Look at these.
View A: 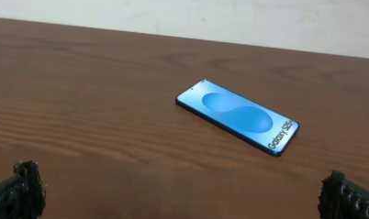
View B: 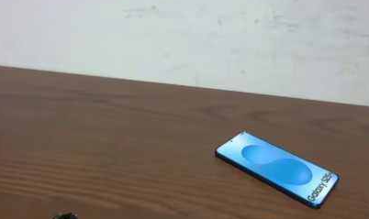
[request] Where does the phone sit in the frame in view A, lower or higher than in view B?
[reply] higher
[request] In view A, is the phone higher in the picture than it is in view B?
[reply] yes
